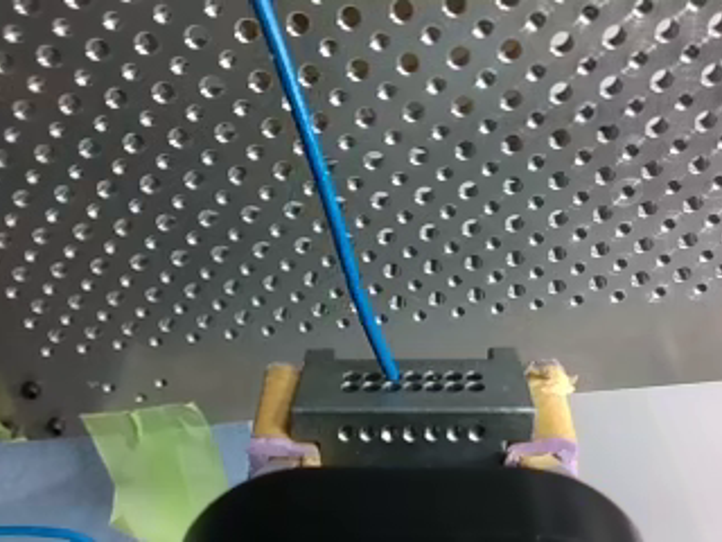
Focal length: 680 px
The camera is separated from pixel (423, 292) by 339 mm.
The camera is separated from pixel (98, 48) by 279 mm.
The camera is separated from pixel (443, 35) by 265 mm.
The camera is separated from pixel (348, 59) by 273 mm.
